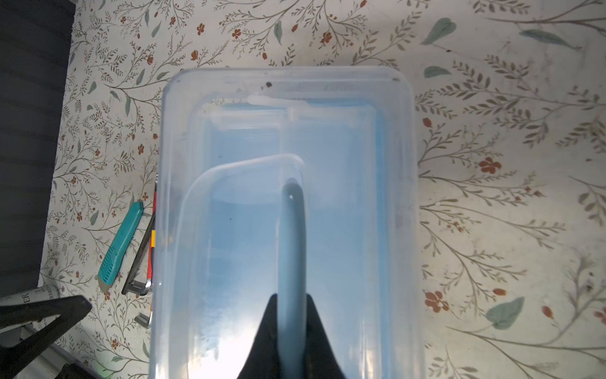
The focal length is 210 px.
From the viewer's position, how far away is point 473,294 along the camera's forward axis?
0.189m

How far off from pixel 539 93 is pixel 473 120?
49 mm

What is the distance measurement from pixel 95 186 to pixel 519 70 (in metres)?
0.634

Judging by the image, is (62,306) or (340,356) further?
(340,356)

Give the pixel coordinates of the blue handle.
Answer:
(292, 229)

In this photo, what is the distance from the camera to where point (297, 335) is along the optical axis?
0.065 metres

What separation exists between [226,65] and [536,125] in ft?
1.157

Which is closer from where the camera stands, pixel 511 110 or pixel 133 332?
pixel 511 110

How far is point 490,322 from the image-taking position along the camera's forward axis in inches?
7.22

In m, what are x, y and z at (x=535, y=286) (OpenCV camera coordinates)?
(0.201, 0.078, 0.175)

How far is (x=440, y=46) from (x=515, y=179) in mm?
136

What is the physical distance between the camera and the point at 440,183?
0.670 feet

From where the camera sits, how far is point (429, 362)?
19.6 cm

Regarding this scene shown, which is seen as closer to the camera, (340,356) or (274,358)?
(274,358)

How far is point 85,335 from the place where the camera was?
393mm

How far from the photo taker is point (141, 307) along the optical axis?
0.345m

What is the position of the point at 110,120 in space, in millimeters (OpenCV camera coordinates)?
(-349, -117, 409)

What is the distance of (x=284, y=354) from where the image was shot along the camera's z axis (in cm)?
6.2
